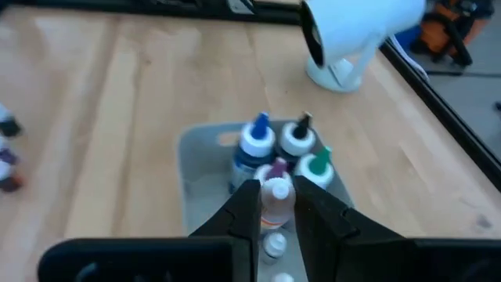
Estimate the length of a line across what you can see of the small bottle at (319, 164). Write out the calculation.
True size ≈ 2.7 cm
Edge pixels: (303, 156), (334, 172)
Size in pixels = √((334 − 303)² + (172 − 156)²) = 35 px
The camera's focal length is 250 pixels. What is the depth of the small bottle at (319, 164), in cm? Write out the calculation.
Distance = focal length × true size ÷ size in pixels = 250 × 2.7 ÷ 35 = 19.3 cm
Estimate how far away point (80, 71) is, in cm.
36.7
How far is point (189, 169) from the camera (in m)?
0.258
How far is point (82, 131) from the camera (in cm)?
30.5
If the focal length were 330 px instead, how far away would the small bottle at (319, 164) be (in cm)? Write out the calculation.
Distance = focal length × true size ÷ size in pixels = 330 × 2.7 ÷ 35 = 25.5 cm
